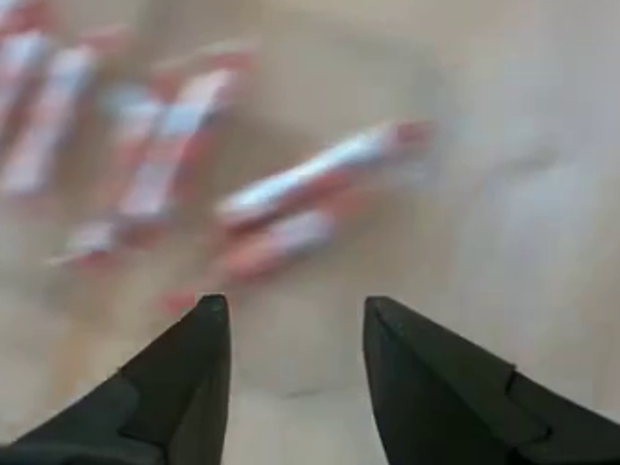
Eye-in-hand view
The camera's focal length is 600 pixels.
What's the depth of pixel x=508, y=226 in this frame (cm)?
23.4 centimetres
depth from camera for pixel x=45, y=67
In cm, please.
22.7 centimetres
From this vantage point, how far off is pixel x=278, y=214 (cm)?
23.4 centimetres
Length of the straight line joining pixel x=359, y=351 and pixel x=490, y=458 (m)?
0.176 metres
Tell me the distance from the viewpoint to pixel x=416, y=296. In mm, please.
237 millimetres
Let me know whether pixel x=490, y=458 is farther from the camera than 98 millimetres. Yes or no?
no
